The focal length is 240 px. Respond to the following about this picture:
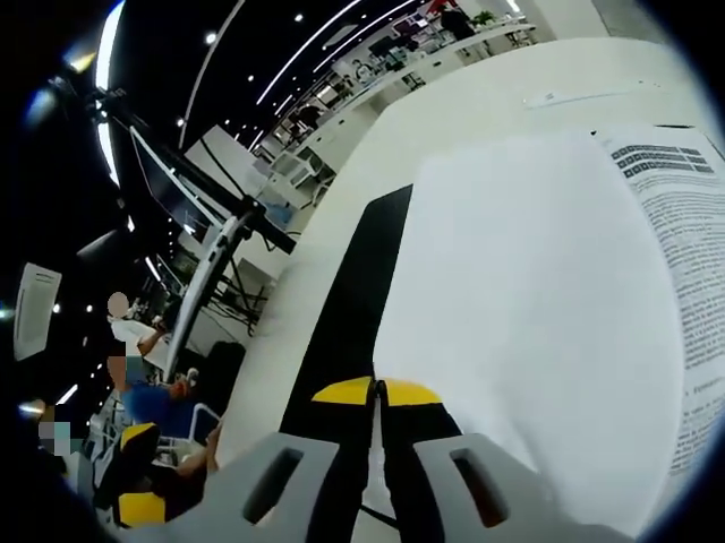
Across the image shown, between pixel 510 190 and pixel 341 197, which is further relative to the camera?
pixel 341 197

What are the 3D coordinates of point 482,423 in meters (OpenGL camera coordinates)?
(0.055, -0.073, -0.095)

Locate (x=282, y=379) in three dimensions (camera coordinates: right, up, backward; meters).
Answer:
(-0.100, -0.113, -0.237)

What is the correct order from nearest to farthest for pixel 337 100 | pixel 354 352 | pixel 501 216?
pixel 501 216, pixel 354 352, pixel 337 100

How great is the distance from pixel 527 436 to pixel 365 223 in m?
0.280

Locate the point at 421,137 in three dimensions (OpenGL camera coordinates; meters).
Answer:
(0.085, 0.241, -0.354)

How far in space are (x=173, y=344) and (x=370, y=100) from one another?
2.912 m

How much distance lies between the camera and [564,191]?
0.400ft

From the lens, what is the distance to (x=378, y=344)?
0.175 meters

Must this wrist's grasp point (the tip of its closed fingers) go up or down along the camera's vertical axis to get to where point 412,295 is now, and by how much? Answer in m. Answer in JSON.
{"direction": "up", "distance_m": 0.048}

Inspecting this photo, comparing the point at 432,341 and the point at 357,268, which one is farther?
the point at 357,268

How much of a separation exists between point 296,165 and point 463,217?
3.107m

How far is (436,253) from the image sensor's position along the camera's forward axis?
18.6 cm

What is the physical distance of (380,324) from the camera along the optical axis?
189 millimetres

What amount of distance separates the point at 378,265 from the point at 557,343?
173mm

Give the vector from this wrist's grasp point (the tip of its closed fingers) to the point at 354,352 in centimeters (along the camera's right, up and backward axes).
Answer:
(-1.9, 0.0, -6.5)

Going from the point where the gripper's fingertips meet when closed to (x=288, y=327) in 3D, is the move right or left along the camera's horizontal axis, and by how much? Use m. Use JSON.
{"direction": "left", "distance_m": 0.112}

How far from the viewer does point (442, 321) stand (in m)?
0.149

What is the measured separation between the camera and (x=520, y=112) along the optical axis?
0.212 m

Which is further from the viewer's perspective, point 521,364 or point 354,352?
point 354,352

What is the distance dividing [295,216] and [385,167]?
348.7 centimetres

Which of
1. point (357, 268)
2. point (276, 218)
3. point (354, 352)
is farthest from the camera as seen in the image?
point (276, 218)

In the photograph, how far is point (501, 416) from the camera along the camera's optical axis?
0.295ft

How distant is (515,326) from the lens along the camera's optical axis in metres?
0.111

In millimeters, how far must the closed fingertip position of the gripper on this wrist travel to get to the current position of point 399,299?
79

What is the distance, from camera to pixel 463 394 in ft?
0.365

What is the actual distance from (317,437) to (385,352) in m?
0.110
